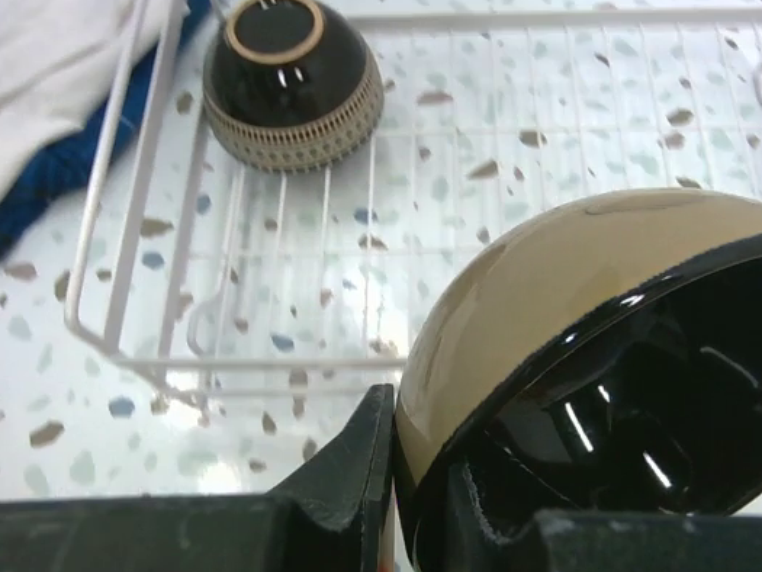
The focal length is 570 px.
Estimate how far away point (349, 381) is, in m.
0.350
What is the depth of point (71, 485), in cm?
32.9
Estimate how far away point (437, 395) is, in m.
0.096
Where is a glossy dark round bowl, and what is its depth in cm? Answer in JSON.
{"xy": [291, 76], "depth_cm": 30.8}
